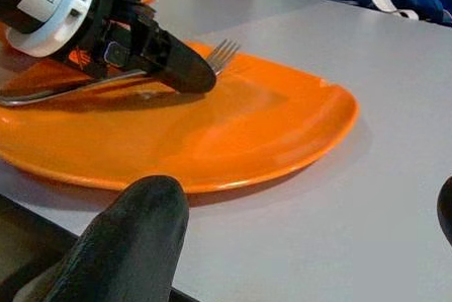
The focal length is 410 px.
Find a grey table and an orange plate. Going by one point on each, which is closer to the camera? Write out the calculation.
Grey table: at (394, 189), depth ≈ 22.7 cm
Orange plate: at (249, 126), depth ≈ 27.2 cm
Depths: 22.7 < 27.2
Closer to the camera: grey table
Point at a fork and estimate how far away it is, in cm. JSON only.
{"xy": [107, 78], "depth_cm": 25.8}
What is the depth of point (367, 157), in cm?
25.2
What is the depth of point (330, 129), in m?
0.266
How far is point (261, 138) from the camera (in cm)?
25.9
